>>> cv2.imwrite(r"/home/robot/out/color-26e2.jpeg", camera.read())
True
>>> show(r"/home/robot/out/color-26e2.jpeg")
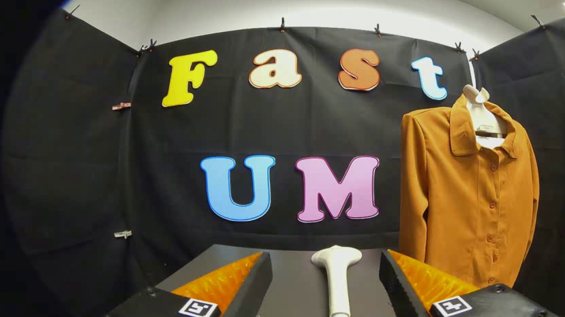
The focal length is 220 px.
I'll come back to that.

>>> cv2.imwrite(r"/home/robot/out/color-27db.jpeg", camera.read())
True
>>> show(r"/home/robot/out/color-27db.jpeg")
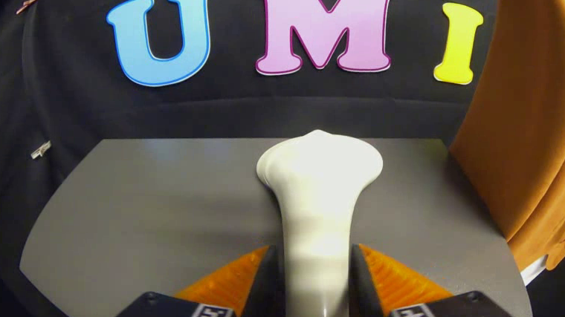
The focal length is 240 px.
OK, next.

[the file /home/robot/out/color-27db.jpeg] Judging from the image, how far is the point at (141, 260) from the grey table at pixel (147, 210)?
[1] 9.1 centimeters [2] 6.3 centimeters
[2]
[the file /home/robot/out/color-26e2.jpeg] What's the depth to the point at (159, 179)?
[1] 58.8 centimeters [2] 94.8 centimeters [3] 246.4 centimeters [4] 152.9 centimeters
[2]
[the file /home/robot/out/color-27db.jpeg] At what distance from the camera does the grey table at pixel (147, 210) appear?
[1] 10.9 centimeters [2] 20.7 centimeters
[2]
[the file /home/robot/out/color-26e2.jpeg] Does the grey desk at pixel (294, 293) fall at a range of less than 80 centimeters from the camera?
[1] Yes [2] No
[1]
